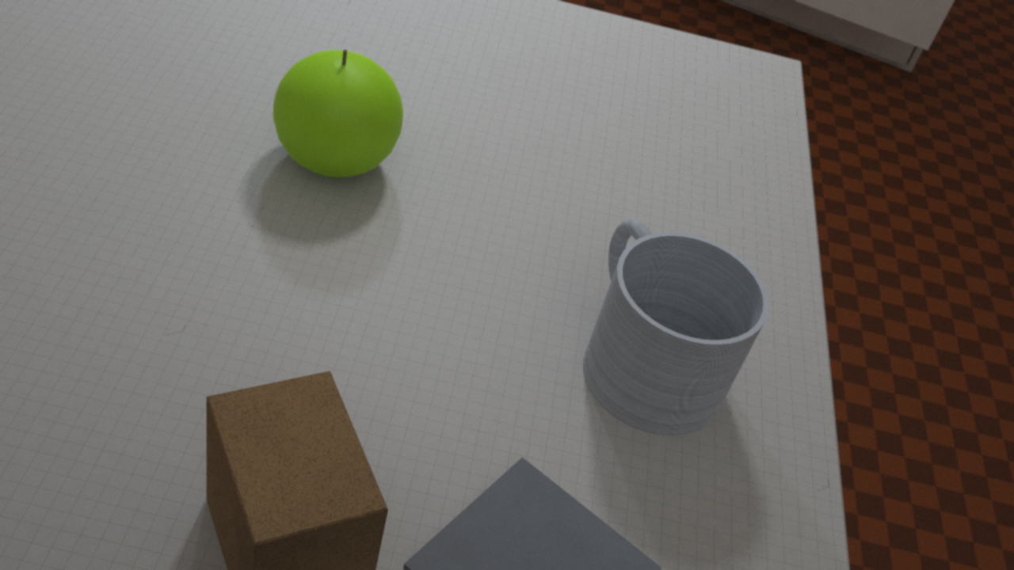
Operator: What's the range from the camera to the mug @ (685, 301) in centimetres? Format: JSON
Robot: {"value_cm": 66.0}
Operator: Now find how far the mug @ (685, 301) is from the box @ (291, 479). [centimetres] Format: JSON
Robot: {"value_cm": 29.1}
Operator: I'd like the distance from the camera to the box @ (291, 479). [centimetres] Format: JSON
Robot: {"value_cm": 46.0}
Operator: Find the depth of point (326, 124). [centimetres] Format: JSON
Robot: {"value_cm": 67.3}
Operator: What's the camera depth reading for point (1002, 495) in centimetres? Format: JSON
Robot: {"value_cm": 147.6}
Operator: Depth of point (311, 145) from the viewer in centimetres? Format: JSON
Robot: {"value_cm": 68.1}
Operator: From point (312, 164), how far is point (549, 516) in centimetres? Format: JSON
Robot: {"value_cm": 27.6}
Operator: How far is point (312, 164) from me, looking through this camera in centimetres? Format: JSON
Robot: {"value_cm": 69.4}
